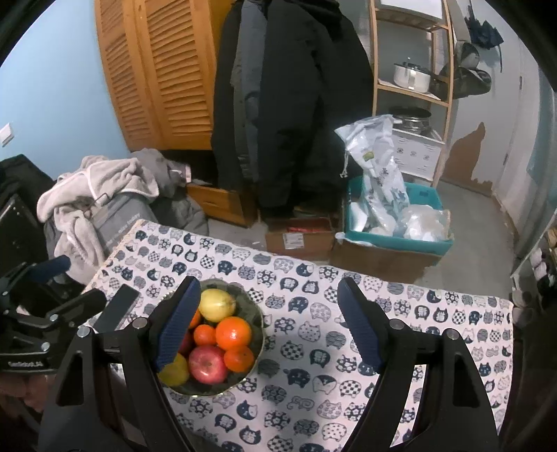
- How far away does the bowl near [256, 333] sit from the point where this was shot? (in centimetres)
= 34
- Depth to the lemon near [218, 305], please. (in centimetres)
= 36
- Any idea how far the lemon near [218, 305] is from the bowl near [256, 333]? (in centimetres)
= 9
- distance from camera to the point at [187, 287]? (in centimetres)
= 10
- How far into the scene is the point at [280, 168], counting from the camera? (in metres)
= 0.62
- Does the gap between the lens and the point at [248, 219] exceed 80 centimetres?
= yes
